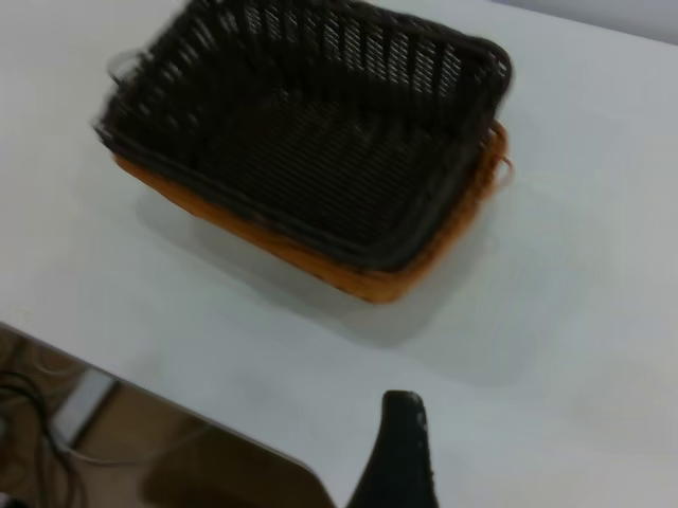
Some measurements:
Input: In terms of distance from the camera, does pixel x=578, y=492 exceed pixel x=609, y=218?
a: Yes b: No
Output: b: No
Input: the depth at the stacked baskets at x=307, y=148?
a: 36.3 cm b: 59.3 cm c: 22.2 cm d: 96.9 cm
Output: b: 59.3 cm
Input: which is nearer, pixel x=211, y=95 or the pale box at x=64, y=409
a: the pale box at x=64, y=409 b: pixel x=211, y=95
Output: b: pixel x=211, y=95
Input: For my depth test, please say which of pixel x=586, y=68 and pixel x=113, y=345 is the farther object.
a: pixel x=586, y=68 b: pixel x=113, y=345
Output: a: pixel x=586, y=68
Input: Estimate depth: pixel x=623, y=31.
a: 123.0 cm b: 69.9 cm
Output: b: 69.9 cm
